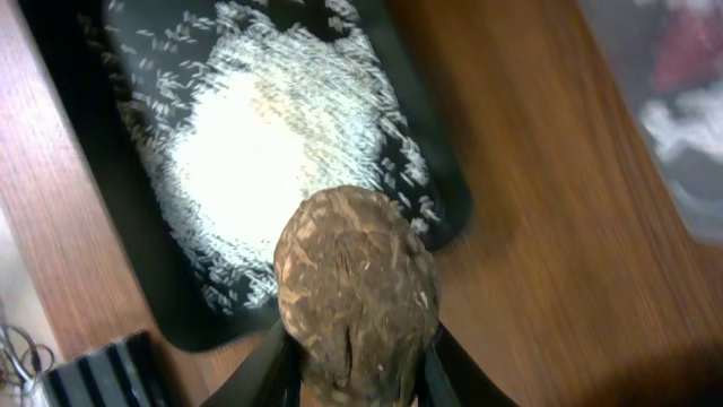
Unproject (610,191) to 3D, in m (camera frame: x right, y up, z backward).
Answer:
(0.161, 0.008, -0.236)

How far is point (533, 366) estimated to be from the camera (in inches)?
9.31

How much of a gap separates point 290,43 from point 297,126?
5.5 centimetres

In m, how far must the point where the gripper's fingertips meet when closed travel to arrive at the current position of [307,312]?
0.024

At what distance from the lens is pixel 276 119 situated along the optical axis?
238 millimetres

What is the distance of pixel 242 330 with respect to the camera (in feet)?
0.775

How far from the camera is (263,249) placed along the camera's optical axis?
0.240m

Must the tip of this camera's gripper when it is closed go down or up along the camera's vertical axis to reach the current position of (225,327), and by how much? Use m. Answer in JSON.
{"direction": "down", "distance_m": 0.047}

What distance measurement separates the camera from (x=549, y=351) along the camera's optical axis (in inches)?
9.30

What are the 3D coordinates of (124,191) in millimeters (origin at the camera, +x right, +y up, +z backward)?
(-144, 8, -221)

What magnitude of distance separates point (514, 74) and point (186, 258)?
24.7 centimetres

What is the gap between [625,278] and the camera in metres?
0.235

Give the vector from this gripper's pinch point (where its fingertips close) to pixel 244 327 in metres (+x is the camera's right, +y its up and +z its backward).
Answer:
(-0.075, -0.046, -0.142)

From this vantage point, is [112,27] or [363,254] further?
[112,27]

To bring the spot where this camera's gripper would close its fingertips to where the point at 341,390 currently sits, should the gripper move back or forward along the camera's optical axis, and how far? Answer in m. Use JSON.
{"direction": "back", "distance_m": 0.020}

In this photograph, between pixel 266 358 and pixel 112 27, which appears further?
pixel 112 27

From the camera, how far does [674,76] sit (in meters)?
0.224

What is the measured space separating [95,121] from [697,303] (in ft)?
1.302

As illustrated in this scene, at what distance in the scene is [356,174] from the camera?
23.8cm

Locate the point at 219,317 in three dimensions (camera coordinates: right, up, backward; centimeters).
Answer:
(-9.4, -7.5, -24.1)

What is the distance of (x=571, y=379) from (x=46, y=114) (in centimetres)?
39.2

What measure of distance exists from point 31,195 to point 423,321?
0.296 meters

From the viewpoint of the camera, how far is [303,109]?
238 millimetres

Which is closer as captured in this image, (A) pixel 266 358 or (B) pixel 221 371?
(A) pixel 266 358

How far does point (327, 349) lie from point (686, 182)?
271 millimetres
